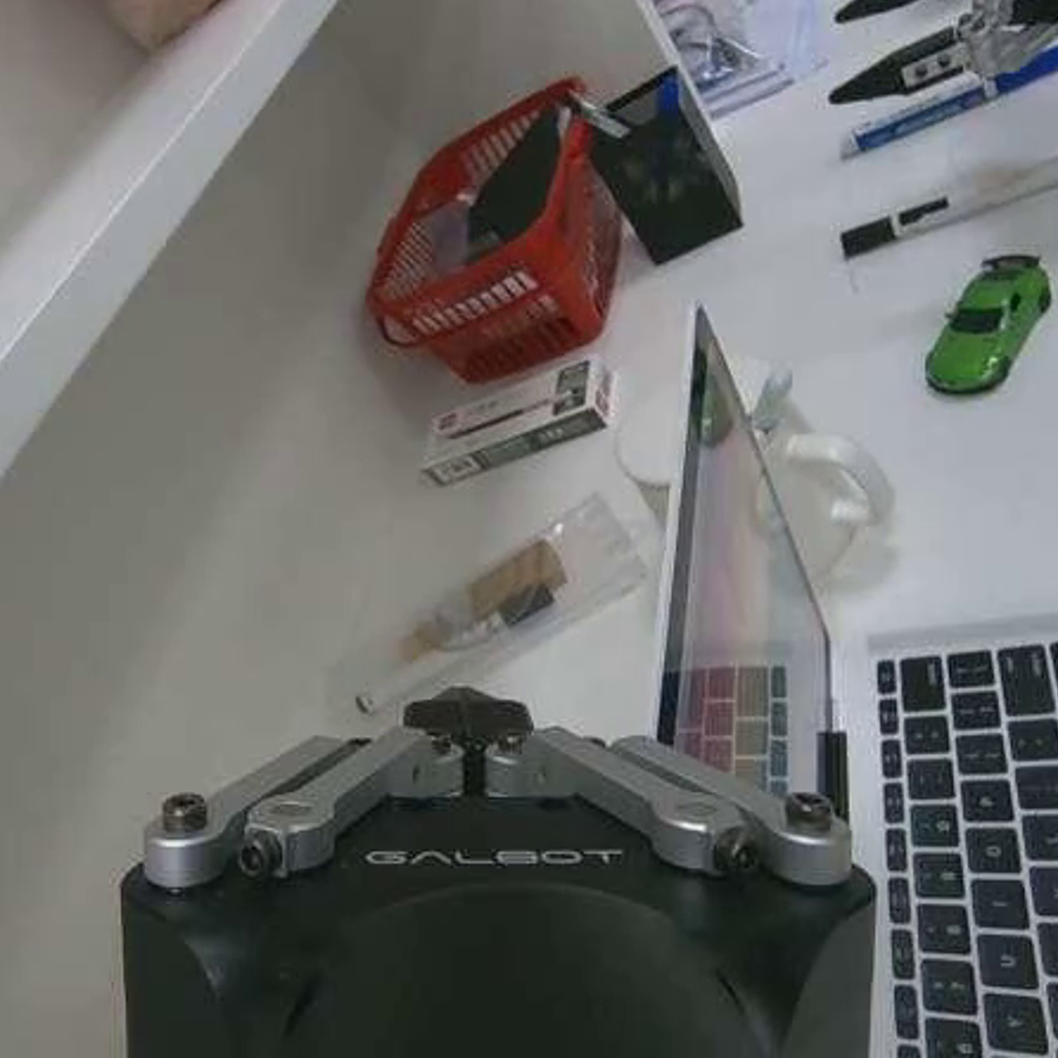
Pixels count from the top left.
Edge to edge, how wide is the car seen at 995,316? Answer in m. Tell me briefly.
Maybe 0.038 m.
Which is nearer to the camera, would you say: the car seen at 995,316 or the silver laptop seen at 995,755? Answer in a sentence.
The silver laptop is nearer the lens.
Camera distance of the blue pen seen at 938,110? Answer in m. Answer in a sentence.
Its depth is about 0.643 m.
What is the true 3D distance from the car seen at 995,316 to the silver laptop seen at 995,755? Answer in m. Answer in a sentence.
My estimate is 0.237 m.
